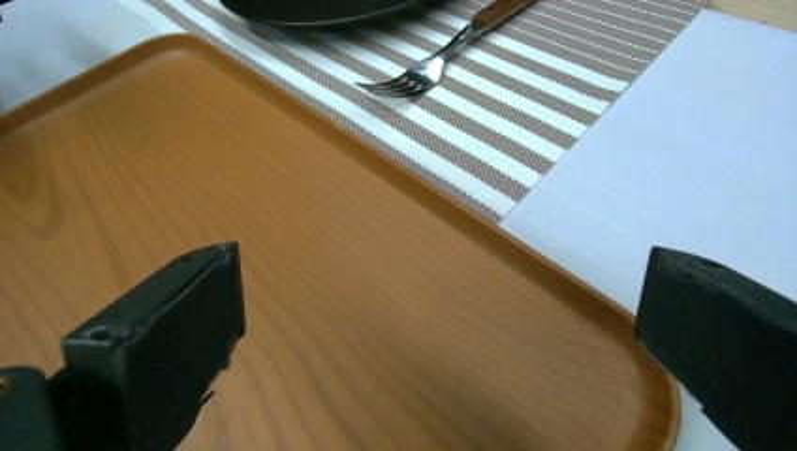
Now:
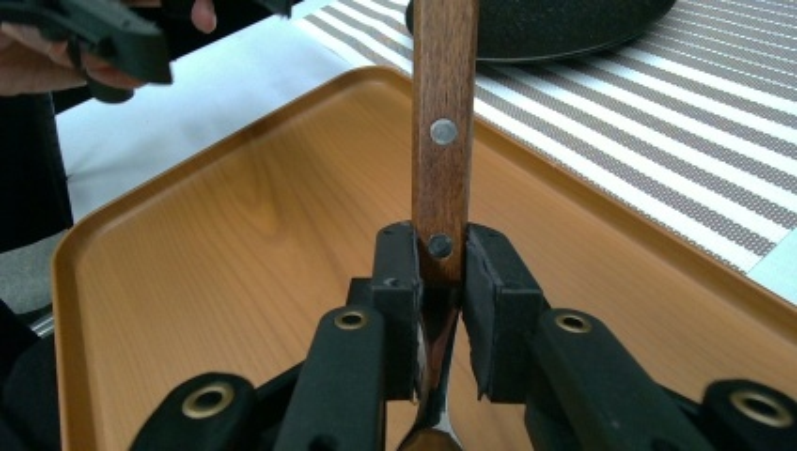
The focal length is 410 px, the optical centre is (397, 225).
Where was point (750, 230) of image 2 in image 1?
[512, 178]
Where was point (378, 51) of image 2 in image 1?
[192, 17]
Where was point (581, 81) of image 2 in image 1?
[388, 44]
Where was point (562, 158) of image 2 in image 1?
[360, 122]
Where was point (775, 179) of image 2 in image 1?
[538, 130]
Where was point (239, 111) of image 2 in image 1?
[23, 88]
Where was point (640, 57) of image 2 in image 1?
[444, 19]
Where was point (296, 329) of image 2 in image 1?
[59, 328]
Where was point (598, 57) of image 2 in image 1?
[407, 19]
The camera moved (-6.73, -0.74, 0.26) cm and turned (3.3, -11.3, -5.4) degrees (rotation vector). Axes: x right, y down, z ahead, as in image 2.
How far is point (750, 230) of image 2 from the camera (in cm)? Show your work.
In image 1: (512, 178)
Lens distortion: small
Corrected for the turn = (512, 178) rotated by (-3.3, 11.3, 5.4) degrees = (608, 215)
Parallax in x = 608 − 750 = -142 px
Pixels from centre = 608 − 397 = 211 px
Depth = (focal length × move right − pixels from centre × move ahead) ÷ parallax = (410 × (-6.73) − 211 × 0.26) ÷ (-142) = (-2759.3 − 54.86) ÷ (-142) = -2814.16 ÷ (-142) = 19.8 cm
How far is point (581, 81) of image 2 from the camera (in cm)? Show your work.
In image 1: (388, 44)
Lens distortion: small
Corrected for the turn = (388, 44) rotated by (-3.3, 11.3, 5.4) degrees = (485, 72)
Parallax in x = 485 − 581 = -96 px
Pixels from centre = 485 − 397 = 88 px
Depth = (focal length × move right − pixels from centre × move ahead) ÷ parallax = (410 × (-6.73) − 88 × 0.26) ÷ (-96) = (-2759.3 − 22.88) ÷ (-96) = -2782.18 ÷ (-96) = 29.0 cm
